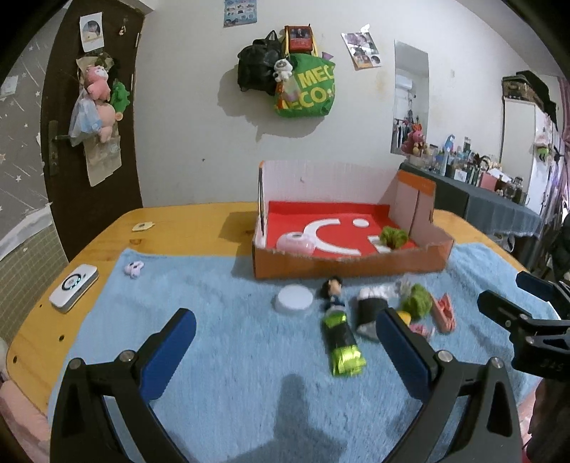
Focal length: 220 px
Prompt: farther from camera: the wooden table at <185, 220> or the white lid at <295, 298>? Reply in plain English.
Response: The wooden table is more distant.

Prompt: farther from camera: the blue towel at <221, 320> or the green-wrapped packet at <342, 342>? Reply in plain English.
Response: The blue towel is more distant.

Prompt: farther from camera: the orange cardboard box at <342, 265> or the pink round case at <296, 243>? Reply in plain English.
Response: The pink round case is more distant.

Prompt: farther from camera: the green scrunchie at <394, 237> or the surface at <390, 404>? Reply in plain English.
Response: The green scrunchie at <394, 237> is more distant.

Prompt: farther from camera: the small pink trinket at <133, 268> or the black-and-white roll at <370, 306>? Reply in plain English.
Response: The small pink trinket is more distant.

